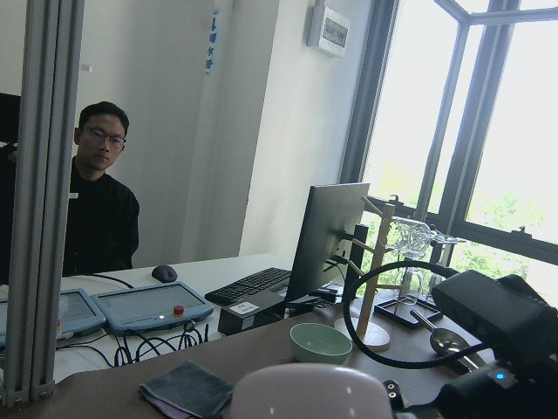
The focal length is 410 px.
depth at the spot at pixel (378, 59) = 3081 millimeters.
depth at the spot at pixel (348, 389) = 131 millimeters.
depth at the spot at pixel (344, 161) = 3284 millimeters.
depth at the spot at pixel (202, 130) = 2671 millimeters.
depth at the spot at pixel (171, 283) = 1335 millimeters.
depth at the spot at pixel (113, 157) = 1585 millimeters.
